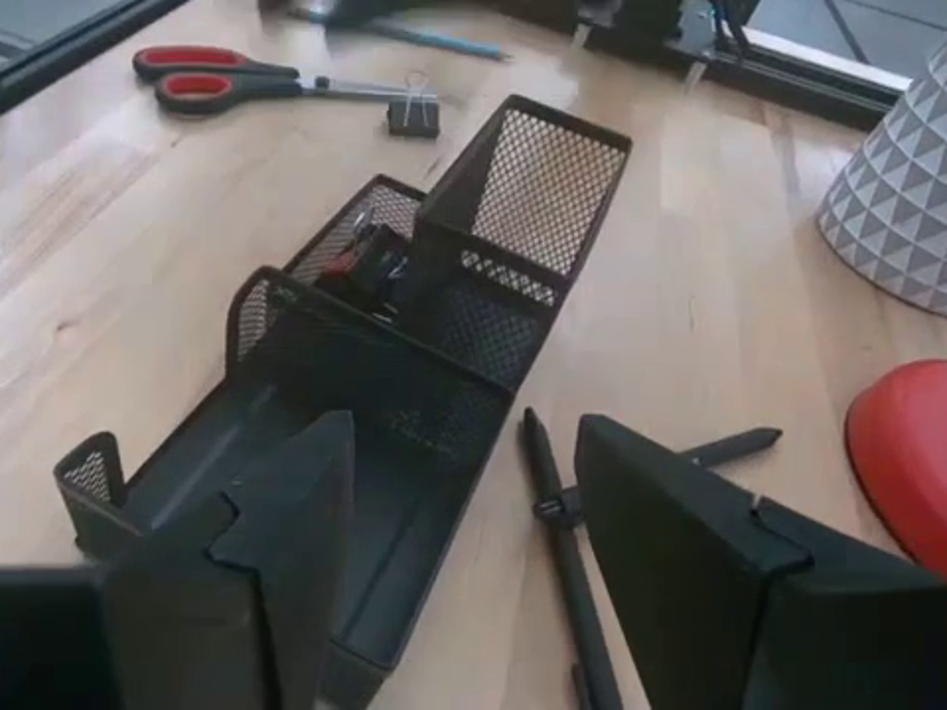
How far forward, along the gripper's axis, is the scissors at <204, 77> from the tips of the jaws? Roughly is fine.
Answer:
0.33 m
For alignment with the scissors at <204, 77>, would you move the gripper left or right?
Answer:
left
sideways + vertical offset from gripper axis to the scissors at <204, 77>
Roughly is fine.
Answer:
0.13 m to the left, 0.08 m up
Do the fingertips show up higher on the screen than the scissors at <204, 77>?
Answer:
no
